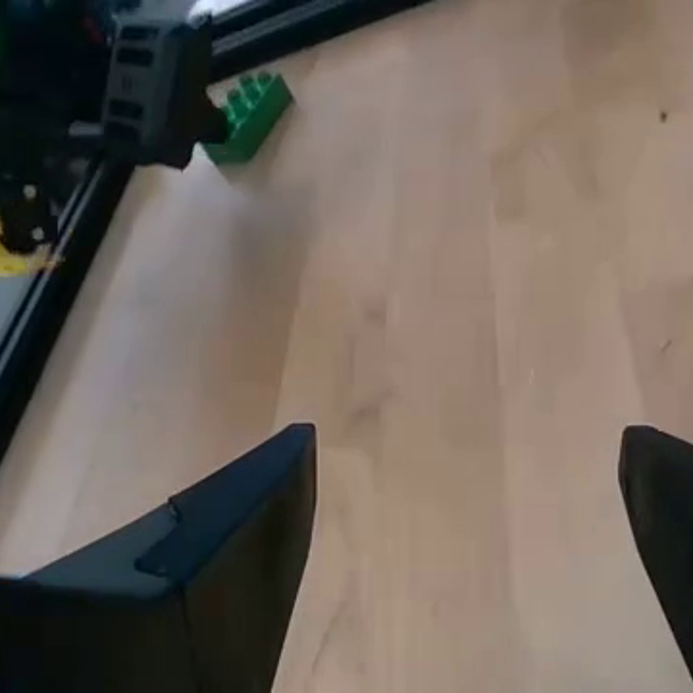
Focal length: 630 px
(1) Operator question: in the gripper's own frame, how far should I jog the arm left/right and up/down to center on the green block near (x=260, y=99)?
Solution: 109 mm to the left, 72 mm up
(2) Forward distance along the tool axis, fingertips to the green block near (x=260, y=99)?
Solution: around 322 mm
